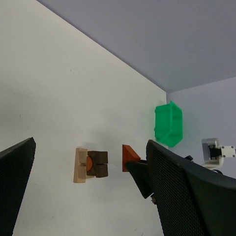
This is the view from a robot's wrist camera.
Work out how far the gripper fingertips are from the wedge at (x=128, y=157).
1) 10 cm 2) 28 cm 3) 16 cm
2
